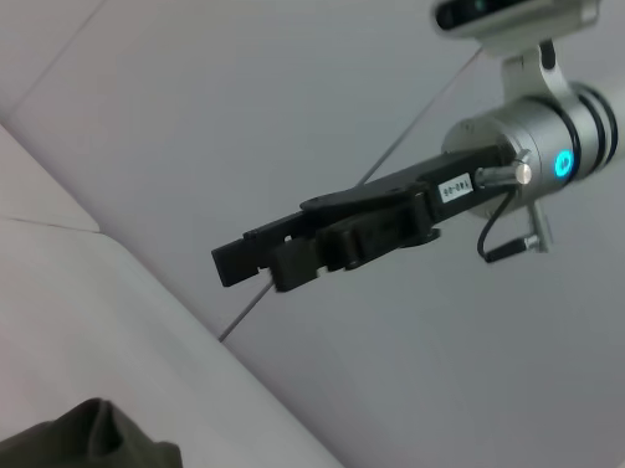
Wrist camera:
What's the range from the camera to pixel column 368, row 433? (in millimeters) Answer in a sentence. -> The estimated depth of pixel column 368, row 433 from the camera is 810 millimeters.
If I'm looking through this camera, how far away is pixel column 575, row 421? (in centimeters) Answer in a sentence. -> The distance between the lens and pixel column 575, row 421 is 76.7 centimeters.
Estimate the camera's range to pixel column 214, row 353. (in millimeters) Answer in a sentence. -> The distance from the camera to pixel column 214, row 353 is 801 millimeters.
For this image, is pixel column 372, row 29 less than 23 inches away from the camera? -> no
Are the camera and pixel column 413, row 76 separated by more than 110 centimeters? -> no
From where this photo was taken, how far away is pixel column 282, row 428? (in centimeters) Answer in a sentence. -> From the lens, pixel column 282, row 428 is about 76.0 centimeters away.
